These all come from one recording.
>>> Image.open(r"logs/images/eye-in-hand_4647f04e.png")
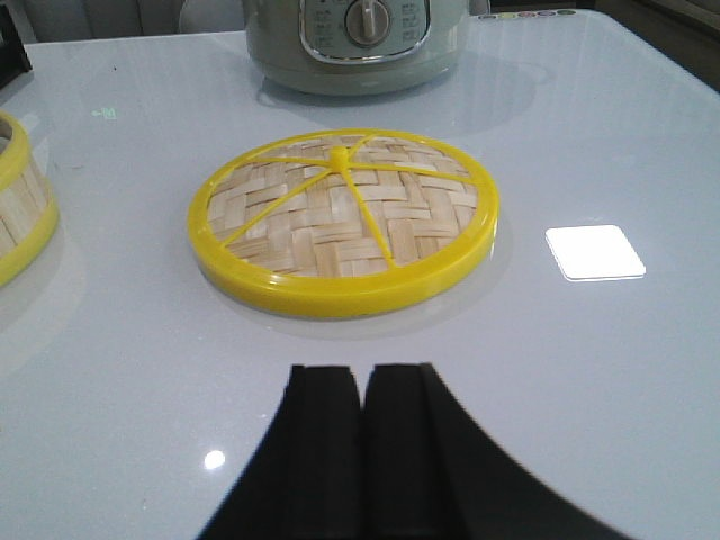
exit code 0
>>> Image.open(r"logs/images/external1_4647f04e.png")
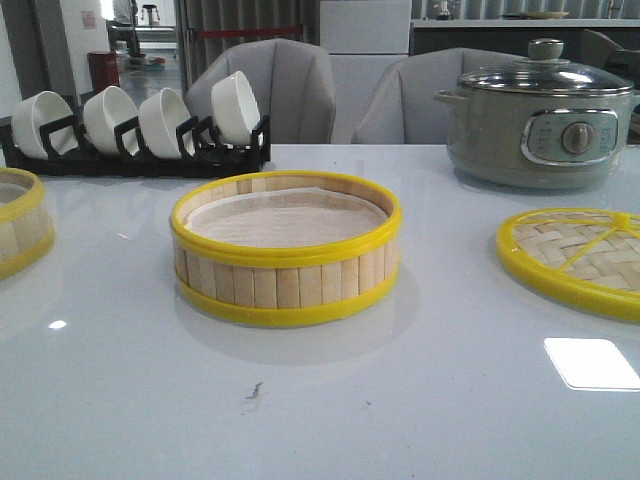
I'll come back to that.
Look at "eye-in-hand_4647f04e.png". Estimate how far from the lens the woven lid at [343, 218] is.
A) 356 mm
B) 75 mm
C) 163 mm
A
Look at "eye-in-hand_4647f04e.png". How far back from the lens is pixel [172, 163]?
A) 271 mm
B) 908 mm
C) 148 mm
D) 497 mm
D
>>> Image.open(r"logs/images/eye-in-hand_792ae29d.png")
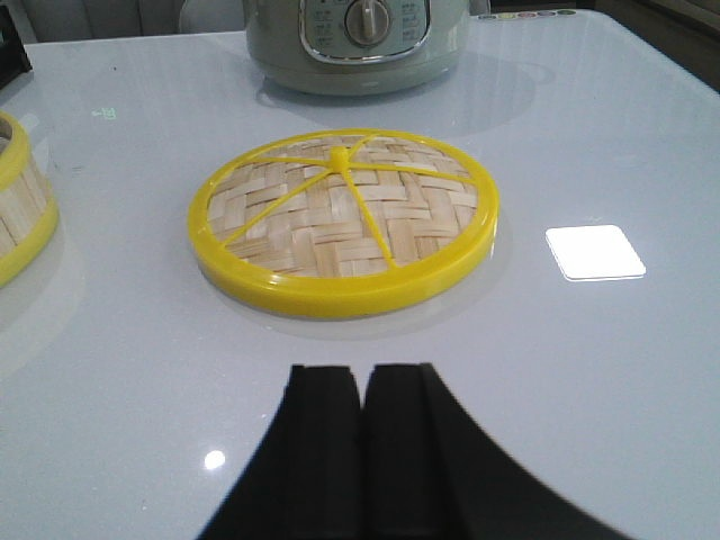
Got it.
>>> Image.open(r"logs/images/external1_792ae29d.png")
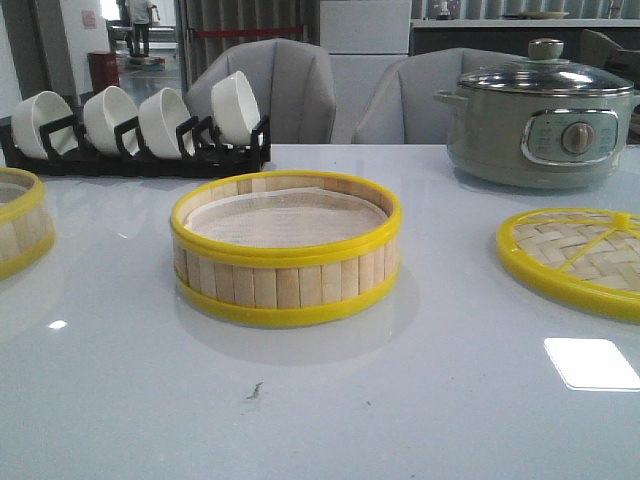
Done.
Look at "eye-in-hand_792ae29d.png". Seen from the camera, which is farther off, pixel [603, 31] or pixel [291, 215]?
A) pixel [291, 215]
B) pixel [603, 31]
B
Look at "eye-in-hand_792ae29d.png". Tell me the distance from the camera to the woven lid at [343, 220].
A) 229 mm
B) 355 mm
B
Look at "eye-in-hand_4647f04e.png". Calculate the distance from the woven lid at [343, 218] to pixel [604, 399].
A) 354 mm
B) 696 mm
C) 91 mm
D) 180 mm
D
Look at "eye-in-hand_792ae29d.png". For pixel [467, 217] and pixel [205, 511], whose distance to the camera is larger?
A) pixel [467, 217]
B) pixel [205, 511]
A
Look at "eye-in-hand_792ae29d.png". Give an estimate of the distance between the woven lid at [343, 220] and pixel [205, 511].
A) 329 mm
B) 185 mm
B
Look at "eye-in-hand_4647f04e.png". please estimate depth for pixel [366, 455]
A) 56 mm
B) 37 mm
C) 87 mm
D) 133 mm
C
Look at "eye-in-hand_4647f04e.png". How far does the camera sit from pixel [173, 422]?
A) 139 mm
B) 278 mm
B
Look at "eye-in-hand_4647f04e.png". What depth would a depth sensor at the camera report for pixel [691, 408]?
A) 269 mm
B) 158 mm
A
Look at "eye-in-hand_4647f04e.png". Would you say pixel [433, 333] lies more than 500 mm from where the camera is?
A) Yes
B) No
B
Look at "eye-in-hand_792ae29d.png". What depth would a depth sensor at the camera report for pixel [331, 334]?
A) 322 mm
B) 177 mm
A
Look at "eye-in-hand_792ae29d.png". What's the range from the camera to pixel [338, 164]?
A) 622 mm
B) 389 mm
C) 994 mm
B
